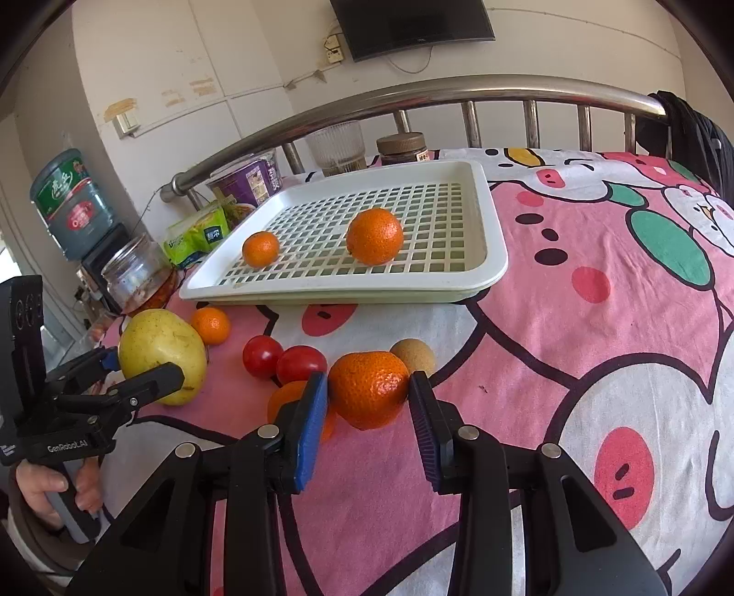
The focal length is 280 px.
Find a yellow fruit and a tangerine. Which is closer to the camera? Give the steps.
Yellow fruit: at (414, 352), depth ≈ 14.8 cm
Tangerine: at (375, 232), depth ≈ 20.3 cm
Comparison: 14.8 < 20.3
Closer: yellow fruit
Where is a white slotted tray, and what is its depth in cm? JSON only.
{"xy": [452, 255], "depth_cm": 21.4}
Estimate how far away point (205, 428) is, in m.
0.17
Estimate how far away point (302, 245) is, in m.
0.30
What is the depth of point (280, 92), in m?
1.28
